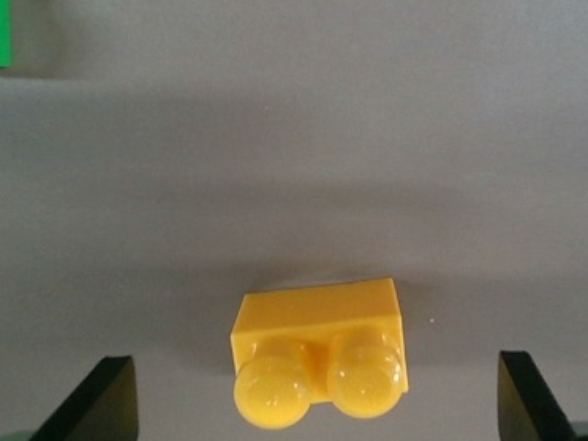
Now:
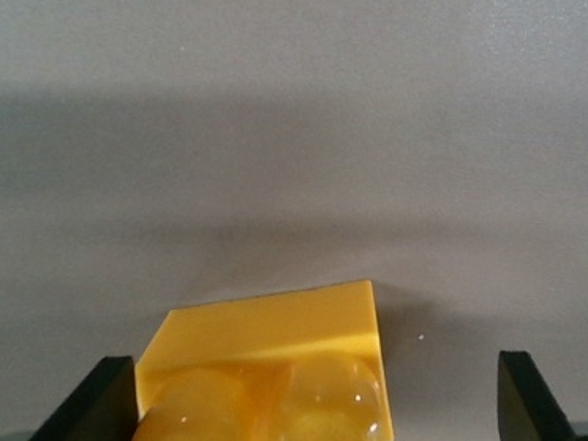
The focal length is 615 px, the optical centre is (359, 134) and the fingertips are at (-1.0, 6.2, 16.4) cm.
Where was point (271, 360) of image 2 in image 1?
[324, 330]
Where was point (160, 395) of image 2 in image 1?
[249, 352]
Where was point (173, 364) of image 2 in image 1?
[254, 329]
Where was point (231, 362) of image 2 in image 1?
[296, 330]
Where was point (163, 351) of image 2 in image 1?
[247, 320]
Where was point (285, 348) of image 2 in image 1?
[333, 323]
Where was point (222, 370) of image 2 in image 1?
[289, 337]
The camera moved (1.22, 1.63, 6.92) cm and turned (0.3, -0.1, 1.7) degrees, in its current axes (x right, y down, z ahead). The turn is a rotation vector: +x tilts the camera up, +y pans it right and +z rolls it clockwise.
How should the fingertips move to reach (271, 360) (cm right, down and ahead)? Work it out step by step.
Same point in image 1: (324, 330)
Lens distortion: small
Without the rotation = (324, 330) rotated by (-0.3, 0.1, -1.7) degrees = (331, 334)
Parallax in x = 331 - 271 = 60 px
Pixels from centre = 331 - 359 = -28 px
Depth = (focal length * move right - pixels from centre * move ahead) / parallax = (615 * 1.22 - (-28) * 6.92) / 60 = (750.3 - (-193.76)) / 60 = 944.06 / 60 = 15.7 cm
Right of the camera = (x - centre x) * depth / focal length = (271 - 359) * 15.7 / 615 = -2.2 cm
Down from the camera = (y - centre y) * depth / focal length = (360 - 134) * 15.7 / 615 = 5.8 cm
Offset = (right, down, depth) - fingertips = (-2.2, 5.8, 15.7) - (-1.0, 6.2, 16.4) = (-1.2, -0.4, -0.7) cm
Would the fingertips close on that exact spot? yes
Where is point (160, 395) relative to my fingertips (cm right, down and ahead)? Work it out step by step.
Same point in image 1: (249, 352)
Lens distortion: small
Without the rotation = (249, 352) rotated by (-0.3, 0.1, -1.7) degrees = (256, 359)
Parallax in x = 256 - 160 = 96 px
Pixels from centre = 256 - 359 = -103 px
Depth = (focal length * move right - pixels from centre * move ahead) / parallax = (615 * 1.22 - (-103) * 6.92) / 96 = (750.3 - (-712.76)) / 96 = 1463.06 / 96 = 15.2 cm
Right of the camera = (x - centre x) * depth / focal length = (160 - 359) * 15.2 / 615 = -4.9 cm
Down from the camera = (y - centre y) * depth / focal length = (395 - 134) * 15.2 / 615 = 6.5 cm
Offset = (right, down, depth) - fingertips = (-4.9, 6.5, 15.2) - (-1.0, 6.2, 16.4) = (-3.9, 0.3, -1.2) cm
Would the fingertips close on that exact spot? maybe
